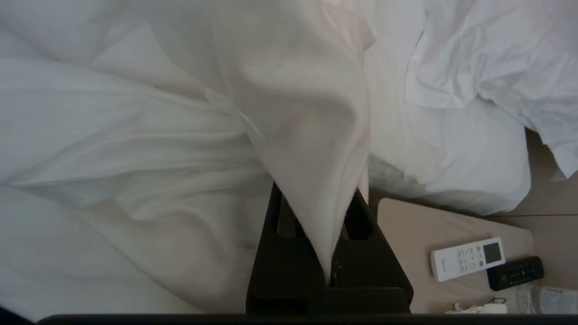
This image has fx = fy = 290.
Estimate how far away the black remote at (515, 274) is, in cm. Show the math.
Physical size ≈ 4.8 cm
Edges: (511, 260), (518, 284)
Apparent size = √((518 - 511)² + (284 - 260)²) = 25 px
Depth = focal length × physical size / apparent size = 290 × 4.8 / 25 = 55.7 cm
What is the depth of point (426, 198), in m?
0.523
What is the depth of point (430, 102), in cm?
43.3
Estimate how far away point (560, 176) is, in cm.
62.5
